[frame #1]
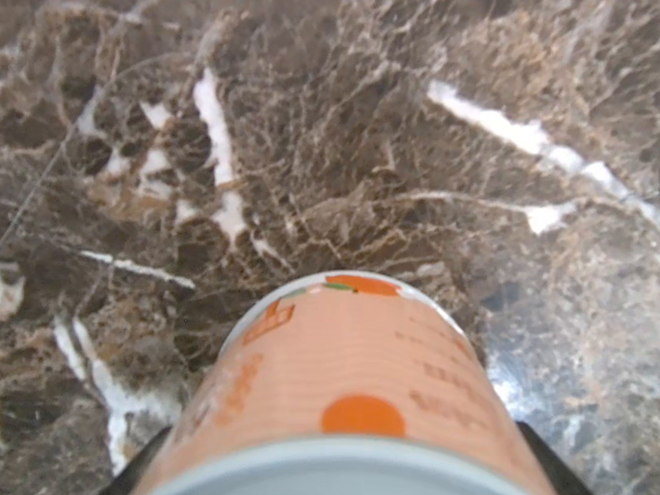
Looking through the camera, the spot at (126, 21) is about 9.5 centimetres away.
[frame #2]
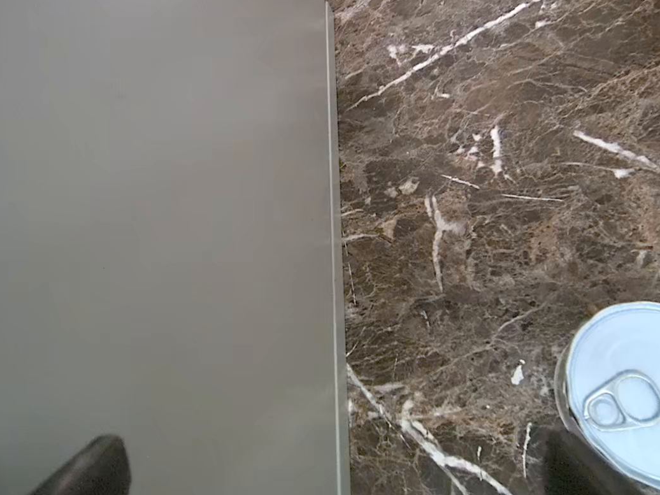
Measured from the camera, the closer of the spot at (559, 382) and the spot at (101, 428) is the spot at (101, 428).
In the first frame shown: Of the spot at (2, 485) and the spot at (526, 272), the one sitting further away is the spot at (2, 485).
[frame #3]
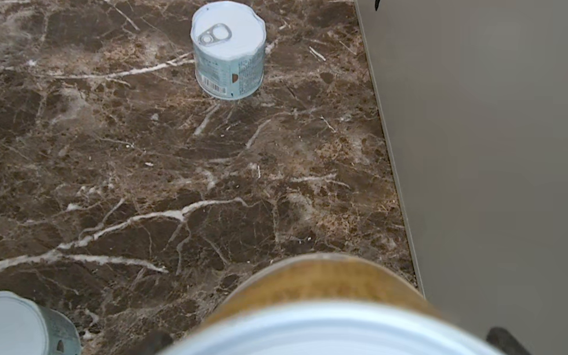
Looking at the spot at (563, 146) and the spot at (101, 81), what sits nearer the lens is the spot at (563, 146).
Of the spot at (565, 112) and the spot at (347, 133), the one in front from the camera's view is the spot at (565, 112).
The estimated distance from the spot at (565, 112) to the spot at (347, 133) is 25.3 centimetres.
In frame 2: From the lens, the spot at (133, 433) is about 13.6 centimetres away.
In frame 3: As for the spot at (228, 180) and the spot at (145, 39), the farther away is the spot at (145, 39).
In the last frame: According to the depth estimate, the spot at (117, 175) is 38.3 centimetres from the camera.
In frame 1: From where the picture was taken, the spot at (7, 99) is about 10.1 centimetres away.
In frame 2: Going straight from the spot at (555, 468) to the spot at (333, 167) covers 28.9 centimetres.
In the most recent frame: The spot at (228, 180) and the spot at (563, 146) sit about 28.4 centimetres from each other.
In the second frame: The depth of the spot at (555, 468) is 9.2 centimetres.
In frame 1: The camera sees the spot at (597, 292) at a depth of 10.2 centimetres.
